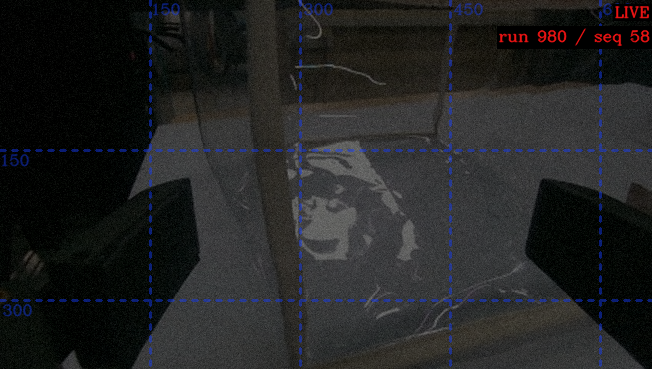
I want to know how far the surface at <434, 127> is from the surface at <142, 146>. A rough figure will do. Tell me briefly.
Roughly 1260 mm in a straight line.

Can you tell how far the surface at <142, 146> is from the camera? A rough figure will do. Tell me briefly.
The camera is 1329 mm from the surface at <142, 146>.

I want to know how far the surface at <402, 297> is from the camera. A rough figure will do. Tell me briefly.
190 mm, roughly.

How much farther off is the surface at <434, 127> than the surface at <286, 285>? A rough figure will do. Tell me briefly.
It's 299 mm deeper.

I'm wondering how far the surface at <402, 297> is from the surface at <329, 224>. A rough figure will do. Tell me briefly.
Close to 78 mm.

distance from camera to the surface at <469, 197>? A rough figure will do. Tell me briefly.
Approximately 281 mm.

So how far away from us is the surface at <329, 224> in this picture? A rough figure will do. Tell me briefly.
It's 247 mm away.

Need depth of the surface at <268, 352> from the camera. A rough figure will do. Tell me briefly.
166 mm or so.

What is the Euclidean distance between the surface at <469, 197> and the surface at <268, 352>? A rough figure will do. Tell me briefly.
I'd say 202 mm.

